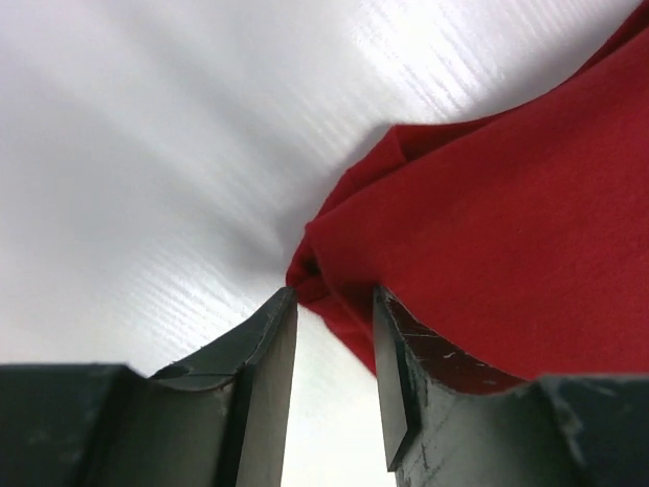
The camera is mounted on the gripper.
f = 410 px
The spot at pixel (500, 81) from the spot at pixel (563, 332), distance? Measure in cm.
10.2
Please compute the straight-line distance between the spot at pixel (520, 408) and the spot at pixel (336, 194). Measure in cm.
11.3
the spot at pixel (531, 340) or the spot at pixel (265, 40) nearer to camera
spot at pixel (265, 40)
Depth to the spot at pixel (563, 332), please. Measure in cm.
16.4
